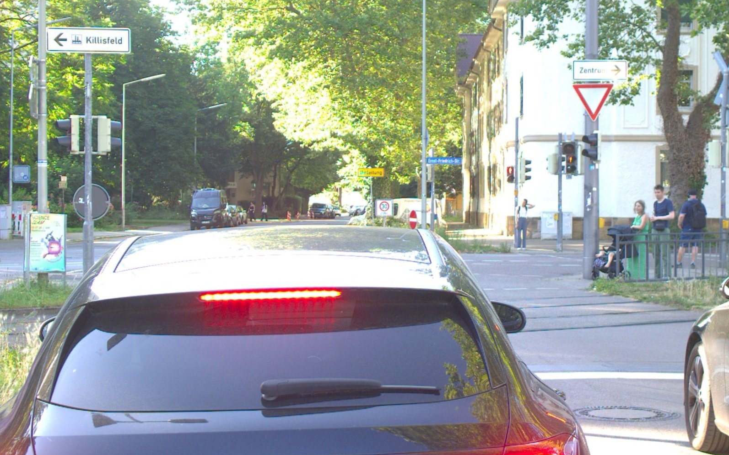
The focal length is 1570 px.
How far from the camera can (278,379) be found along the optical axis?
3.88 m

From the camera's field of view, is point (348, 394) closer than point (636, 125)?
Yes

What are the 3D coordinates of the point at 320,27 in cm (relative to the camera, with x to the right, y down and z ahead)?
(-176, -799, 6305)

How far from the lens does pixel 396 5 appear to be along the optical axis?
2484 inches

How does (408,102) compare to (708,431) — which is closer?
(708,431)

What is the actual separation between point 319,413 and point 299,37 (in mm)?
60069

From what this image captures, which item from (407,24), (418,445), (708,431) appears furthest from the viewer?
(407,24)

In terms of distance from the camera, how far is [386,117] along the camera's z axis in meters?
64.9

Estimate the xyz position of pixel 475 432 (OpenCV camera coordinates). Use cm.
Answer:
(27, 50, 383)

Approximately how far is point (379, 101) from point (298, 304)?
201 feet

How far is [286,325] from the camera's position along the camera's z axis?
4153mm

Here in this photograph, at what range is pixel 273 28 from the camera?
7153cm

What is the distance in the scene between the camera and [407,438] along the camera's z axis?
365 cm

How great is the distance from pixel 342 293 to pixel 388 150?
57.9m

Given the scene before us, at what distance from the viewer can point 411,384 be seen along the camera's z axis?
391 cm

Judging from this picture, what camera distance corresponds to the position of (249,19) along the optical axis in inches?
2604

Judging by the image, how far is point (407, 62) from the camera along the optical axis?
202 feet

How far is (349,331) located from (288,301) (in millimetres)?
176

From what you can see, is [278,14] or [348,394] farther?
[278,14]

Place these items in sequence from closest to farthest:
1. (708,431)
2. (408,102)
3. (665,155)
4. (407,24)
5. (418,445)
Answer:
(418,445) → (708,431) → (665,155) → (407,24) → (408,102)

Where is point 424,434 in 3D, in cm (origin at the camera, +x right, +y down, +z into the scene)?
(15, 51, 387)

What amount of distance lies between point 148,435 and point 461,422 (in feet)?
2.53

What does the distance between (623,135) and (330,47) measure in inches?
495
